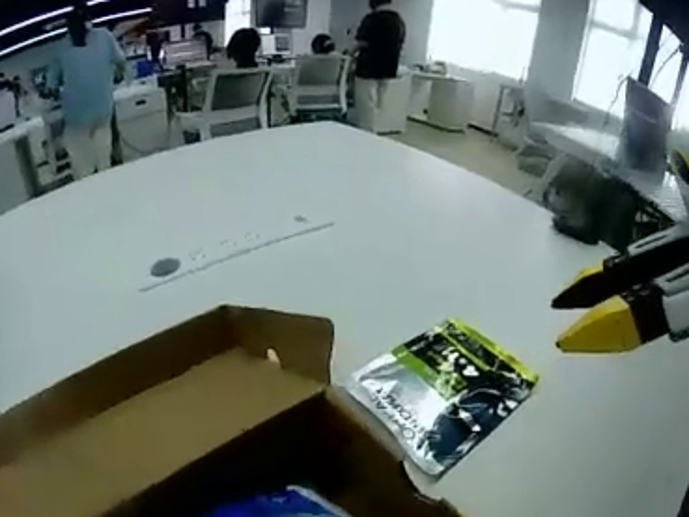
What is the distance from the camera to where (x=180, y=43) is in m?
2.636

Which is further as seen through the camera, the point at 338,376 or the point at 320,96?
the point at 320,96

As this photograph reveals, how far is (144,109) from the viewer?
2476mm

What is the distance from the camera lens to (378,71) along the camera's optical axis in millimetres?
3130

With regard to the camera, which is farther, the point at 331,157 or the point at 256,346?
the point at 331,157

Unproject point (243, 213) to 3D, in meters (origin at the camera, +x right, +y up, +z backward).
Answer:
(-0.157, 0.074, -0.606)

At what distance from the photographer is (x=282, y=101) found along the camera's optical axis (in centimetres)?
313.7

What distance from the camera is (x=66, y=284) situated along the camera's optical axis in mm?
444

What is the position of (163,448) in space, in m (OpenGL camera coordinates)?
(-0.100, -0.097, -0.178)

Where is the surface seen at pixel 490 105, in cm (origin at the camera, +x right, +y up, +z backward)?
(169.2, 192.6, -428.7)

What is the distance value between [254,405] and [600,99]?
459.5cm

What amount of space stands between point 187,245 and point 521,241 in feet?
1.674

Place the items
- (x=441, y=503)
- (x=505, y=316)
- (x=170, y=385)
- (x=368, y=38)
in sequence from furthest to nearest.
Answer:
1. (x=368, y=38)
2. (x=505, y=316)
3. (x=170, y=385)
4. (x=441, y=503)

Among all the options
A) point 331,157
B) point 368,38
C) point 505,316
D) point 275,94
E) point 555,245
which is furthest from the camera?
point 275,94

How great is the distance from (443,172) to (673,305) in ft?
2.383

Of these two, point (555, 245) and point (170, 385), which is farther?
point (555, 245)

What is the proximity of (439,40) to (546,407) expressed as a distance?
17.119 ft

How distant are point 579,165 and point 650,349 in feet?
5.683

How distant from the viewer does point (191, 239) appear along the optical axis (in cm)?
53.3

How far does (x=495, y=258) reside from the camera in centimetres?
54.0

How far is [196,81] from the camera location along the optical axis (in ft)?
9.122

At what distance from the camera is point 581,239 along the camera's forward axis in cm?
64.8

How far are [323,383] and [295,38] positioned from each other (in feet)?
12.786
